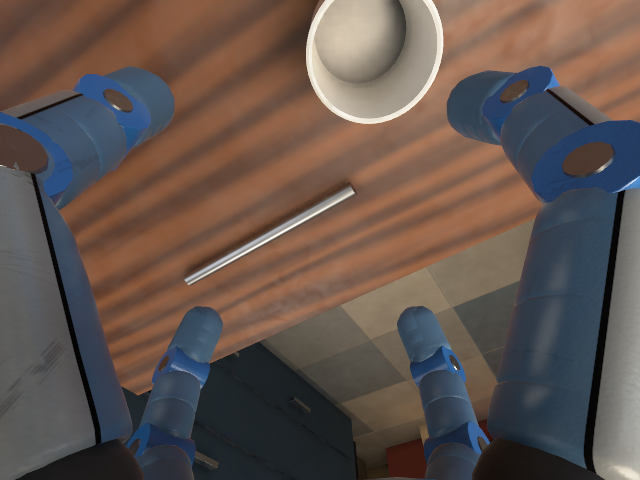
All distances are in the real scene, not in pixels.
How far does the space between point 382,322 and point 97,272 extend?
4.714ft

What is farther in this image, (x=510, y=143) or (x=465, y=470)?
(x=465, y=470)

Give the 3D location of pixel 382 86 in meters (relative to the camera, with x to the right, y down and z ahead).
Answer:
(0.050, -0.123, 0.293)

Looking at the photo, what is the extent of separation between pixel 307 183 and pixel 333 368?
5.667 ft

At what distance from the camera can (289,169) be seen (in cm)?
36.9

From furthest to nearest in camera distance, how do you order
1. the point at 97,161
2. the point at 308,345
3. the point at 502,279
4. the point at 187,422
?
1. the point at 308,345
2. the point at 502,279
3. the point at 187,422
4. the point at 97,161

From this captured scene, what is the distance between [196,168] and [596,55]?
37.2cm

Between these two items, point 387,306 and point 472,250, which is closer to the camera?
point 472,250

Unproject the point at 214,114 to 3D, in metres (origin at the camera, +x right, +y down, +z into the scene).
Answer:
(-0.096, -0.115, 0.335)

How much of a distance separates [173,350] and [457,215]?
0.34 meters

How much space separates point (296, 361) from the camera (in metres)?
1.90

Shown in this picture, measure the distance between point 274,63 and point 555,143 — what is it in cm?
28.9

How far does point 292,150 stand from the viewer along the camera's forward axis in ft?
1.17

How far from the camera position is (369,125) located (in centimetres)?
34.3

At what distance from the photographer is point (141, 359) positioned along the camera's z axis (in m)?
0.56

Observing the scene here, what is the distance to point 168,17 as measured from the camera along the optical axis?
28.9 centimetres

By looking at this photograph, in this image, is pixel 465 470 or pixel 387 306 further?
pixel 387 306

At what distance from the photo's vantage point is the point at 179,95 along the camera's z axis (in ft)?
1.06

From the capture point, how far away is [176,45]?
30.1cm

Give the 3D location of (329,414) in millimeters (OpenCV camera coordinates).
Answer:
(53, 980, 2059)

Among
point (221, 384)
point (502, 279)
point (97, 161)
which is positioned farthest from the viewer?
point (502, 279)

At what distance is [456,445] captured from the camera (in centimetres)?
11.7

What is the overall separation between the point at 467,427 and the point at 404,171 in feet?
0.94
